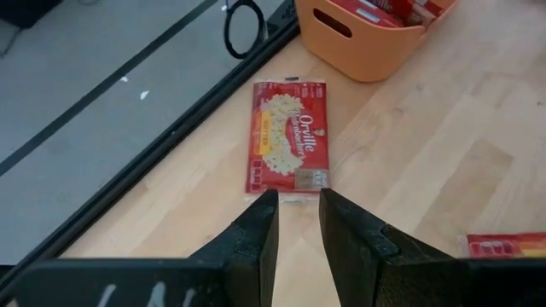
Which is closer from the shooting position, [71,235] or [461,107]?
[71,235]

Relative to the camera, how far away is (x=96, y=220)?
351 mm

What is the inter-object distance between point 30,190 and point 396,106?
1.655 m

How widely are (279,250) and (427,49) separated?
0.363 metres

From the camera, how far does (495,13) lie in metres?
0.428

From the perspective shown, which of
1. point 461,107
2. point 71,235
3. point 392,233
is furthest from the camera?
point 461,107

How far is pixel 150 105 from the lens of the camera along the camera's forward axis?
143.7cm

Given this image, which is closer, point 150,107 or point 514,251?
point 514,251

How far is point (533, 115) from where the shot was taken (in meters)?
0.360

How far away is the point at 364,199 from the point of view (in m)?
0.335

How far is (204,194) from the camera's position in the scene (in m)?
0.353

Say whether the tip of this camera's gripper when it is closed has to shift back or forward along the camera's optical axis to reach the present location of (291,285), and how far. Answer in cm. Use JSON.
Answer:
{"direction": "forward", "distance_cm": 19.6}

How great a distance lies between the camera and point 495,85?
14.98 inches

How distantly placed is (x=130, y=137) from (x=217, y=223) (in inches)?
48.91

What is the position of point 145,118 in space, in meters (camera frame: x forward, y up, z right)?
(1.412, 0.196, -0.665)

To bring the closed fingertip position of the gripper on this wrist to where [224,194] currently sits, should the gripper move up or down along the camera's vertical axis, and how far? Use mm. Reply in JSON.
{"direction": "down", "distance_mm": 29}

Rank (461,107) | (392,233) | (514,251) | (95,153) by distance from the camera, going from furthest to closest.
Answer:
(95,153)
(461,107)
(514,251)
(392,233)

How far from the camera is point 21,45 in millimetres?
1684

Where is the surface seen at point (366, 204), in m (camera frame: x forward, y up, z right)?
(0.333, -0.058, 0.110)

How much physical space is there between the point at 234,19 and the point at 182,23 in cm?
32.8

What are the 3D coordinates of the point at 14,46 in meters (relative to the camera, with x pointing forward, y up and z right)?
(1.685, 0.675, -1.600)

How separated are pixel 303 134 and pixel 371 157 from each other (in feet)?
0.304

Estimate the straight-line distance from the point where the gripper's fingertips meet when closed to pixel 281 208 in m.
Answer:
0.234

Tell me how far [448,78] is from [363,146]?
0.543 ft

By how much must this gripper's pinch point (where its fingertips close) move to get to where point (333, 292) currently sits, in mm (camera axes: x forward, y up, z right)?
(191, -129, 54)

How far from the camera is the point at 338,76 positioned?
0.406 metres

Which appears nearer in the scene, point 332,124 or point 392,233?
point 392,233
